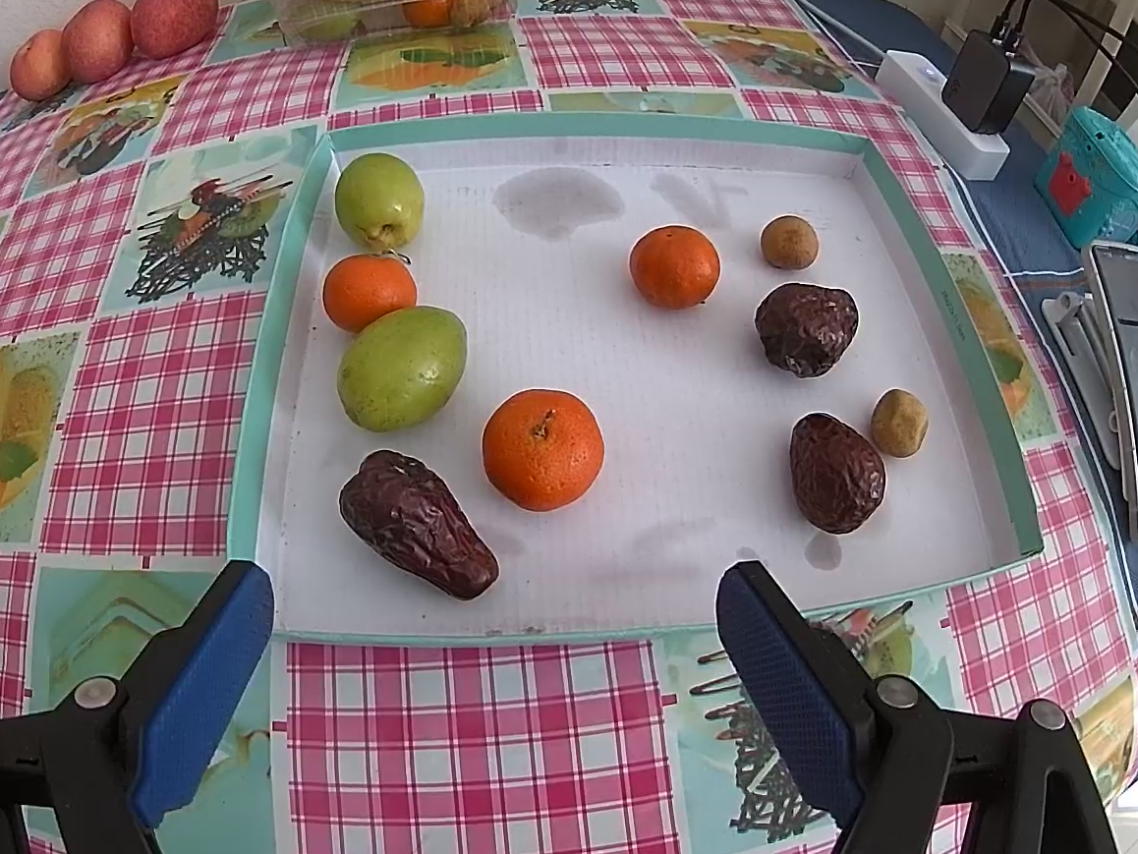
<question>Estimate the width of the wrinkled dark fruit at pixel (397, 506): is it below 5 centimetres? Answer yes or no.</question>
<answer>Yes.</answer>
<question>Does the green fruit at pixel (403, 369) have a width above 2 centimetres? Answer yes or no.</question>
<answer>Yes.</answer>
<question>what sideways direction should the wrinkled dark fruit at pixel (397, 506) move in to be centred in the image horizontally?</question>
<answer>Right.</answer>
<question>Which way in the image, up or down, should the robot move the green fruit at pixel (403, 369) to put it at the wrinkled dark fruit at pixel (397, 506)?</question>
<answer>Down.</answer>
